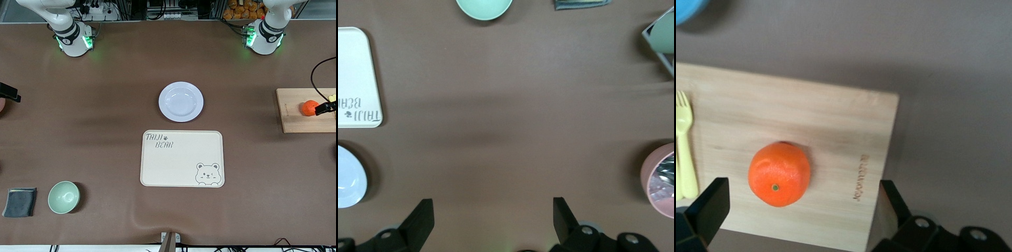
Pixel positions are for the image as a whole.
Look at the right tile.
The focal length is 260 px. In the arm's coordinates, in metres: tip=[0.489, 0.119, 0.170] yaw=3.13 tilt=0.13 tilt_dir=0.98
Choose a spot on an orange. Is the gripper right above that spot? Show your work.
Orange: pixel (778, 174)
Going straight down, the gripper lands at: (821, 120)
Offset right in the image ≈ -0.046 m
Offset up in the image ≈ -0.049 m
Image right, in the arm's axes = (cos(yaw), sin(yaw)) = (cos(3.13), sin(3.13)) = (-1.000, 0.012)
Image up, in the arm's axes = (-sin(yaw), cos(yaw)) = (-0.012, -1.000)
Move = offset right × image right + offset up × image up = -0.046 × (-1.000, 0.012) + (-0.049) × (-0.012, -1.000) = (0.047, 0.048) m
Target = tip + move = (0.489, 0.119) + (0.047, 0.048) = (0.536, 0.167) m
Distance to move = √(0.047² + 0.048²) = 0.067 m
Lined up (within 0.02 m)? 0.067 ≥ 0.02, so no
